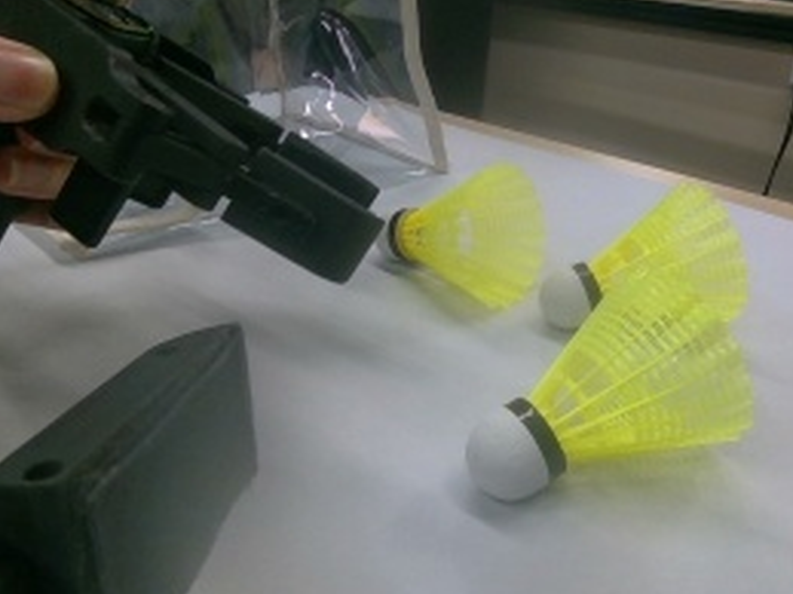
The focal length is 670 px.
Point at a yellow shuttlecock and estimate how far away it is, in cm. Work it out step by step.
Pixel: (469, 237)
Opposite edges: (447, 281), (507, 167)
Apparent span = √((507 − 447)² + (281 − 167)²) = 129 px
Actual span ≈ 5.8 cm
Distance = focal length × actual span / apparent span = 670 × 5.8 / 129 = 30.1 cm
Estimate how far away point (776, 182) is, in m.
1.469
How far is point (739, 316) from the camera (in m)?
0.312
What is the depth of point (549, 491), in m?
0.204
